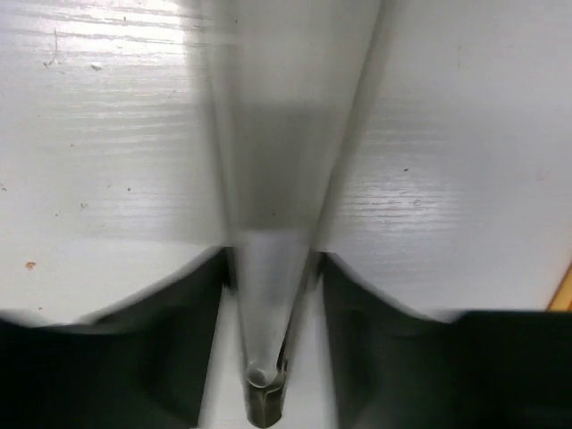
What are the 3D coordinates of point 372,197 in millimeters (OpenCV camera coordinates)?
(36, -9, 148)

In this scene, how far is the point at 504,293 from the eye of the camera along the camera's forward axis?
0.179 metres

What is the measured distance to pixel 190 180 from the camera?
0.141 m

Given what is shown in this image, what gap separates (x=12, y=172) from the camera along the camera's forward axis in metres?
0.135

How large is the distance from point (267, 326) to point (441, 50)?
0.474ft

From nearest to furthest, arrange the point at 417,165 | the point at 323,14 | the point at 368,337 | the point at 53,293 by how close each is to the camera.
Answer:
1. the point at 368,337
2. the point at 323,14
3. the point at 417,165
4. the point at 53,293

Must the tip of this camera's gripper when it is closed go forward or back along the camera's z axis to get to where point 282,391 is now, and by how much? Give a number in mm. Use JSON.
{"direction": "forward", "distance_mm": 49}

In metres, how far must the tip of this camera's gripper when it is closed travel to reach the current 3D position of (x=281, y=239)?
0.011

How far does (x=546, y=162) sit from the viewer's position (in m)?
0.144

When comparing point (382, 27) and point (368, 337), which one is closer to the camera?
point (368, 337)

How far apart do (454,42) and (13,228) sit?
18.7 cm

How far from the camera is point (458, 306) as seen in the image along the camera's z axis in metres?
0.182

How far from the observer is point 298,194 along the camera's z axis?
5.76 inches

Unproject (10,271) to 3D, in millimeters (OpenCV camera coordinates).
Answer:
(-124, 24, 157)

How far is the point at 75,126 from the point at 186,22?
0.056 meters

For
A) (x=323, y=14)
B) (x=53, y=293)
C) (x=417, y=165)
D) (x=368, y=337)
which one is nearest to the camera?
(x=368, y=337)

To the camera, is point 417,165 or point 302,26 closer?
point 302,26

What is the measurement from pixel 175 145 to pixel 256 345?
11.3 centimetres

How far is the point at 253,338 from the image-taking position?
7.29 inches

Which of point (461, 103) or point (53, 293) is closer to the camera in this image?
point (461, 103)

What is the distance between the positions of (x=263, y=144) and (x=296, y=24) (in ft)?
0.140

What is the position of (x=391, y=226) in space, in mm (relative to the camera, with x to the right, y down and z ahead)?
(47, 4, 156)

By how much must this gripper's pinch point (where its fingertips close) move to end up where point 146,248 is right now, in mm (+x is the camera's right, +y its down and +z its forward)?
(-56, -3, 5)

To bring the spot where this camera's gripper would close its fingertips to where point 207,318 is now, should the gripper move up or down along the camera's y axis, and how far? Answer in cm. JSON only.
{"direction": "down", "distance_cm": 1.8}

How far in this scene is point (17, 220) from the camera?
0.475 feet

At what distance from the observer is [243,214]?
0.149 m

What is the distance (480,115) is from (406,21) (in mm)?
46
